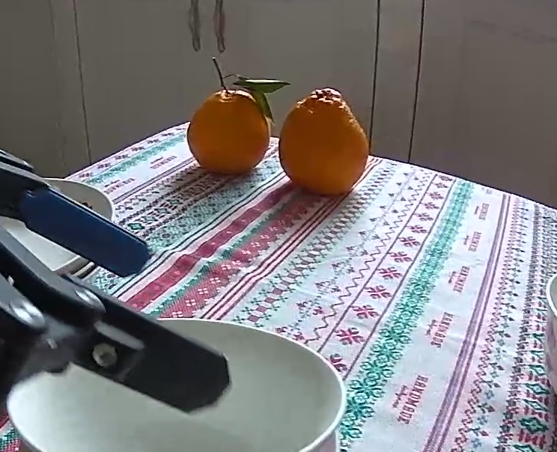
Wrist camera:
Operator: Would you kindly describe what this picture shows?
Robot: Two orange citrus fruits, one with a stem and leaves, sit on a table with a patterned cloth, with white dishes and a dark gripper in the foreground and pale cabinet doors behind.
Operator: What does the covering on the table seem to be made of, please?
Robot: Printed woven fabric
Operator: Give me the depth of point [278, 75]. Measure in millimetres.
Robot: The camera is 1163 millimetres from point [278, 75].
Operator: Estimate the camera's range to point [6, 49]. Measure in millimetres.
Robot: It's 1381 millimetres away.
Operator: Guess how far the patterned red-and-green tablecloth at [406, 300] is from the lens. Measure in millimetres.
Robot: Roughly 356 millimetres from the viewpoint.
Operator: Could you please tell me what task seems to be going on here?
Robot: A gripper seems to be getting ready to handle the items on the table, perhaps to pick up fruit.
